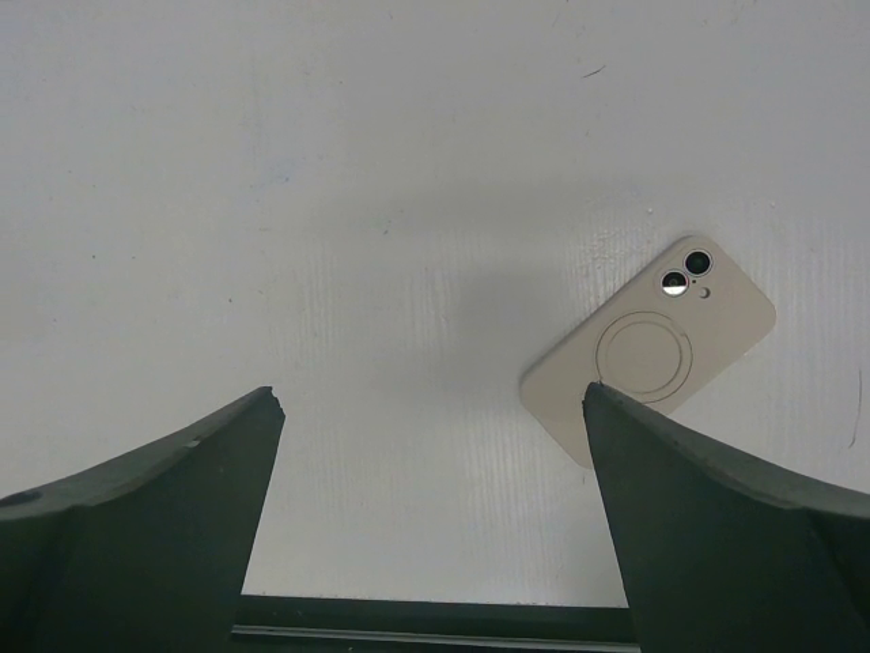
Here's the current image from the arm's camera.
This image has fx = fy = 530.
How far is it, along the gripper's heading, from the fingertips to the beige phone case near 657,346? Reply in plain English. The beige phone case near 657,346 lies ahead of the gripper tips, along the gripper axis, by 11.7cm.
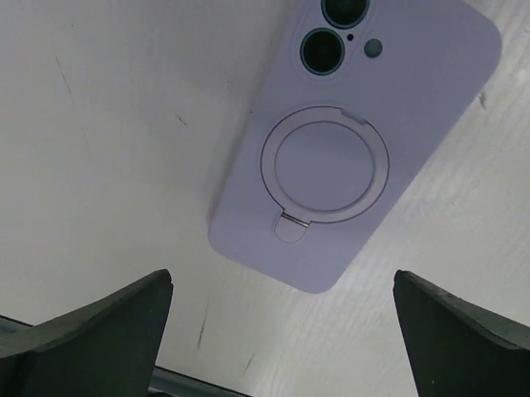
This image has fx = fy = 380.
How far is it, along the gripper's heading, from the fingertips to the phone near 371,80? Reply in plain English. The phone near 371,80 lies ahead of the gripper tips, along the gripper axis, by 6.0cm.
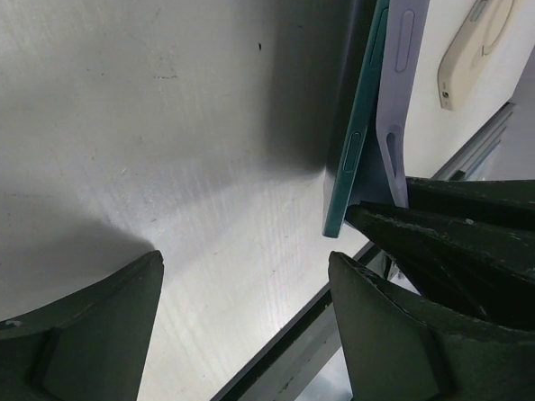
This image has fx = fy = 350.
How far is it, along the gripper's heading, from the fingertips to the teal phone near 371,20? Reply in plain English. The teal phone near 371,20 lies ahead of the gripper tips, along the gripper axis, by 4.2cm.
